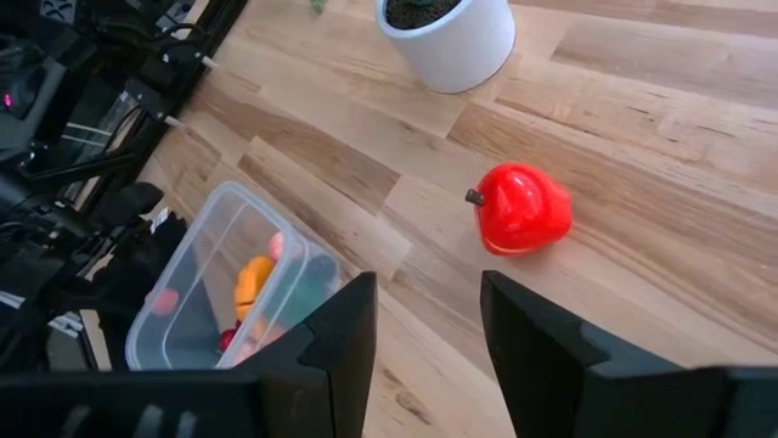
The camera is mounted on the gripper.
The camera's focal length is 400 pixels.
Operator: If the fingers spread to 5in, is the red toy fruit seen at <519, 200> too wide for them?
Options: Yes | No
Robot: No
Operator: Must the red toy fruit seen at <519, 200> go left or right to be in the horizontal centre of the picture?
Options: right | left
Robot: left
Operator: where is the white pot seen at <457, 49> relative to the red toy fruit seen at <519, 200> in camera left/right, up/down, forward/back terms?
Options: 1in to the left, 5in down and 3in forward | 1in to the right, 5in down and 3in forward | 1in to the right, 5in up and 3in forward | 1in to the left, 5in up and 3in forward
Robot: 1in to the left, 5in up and 3in forward
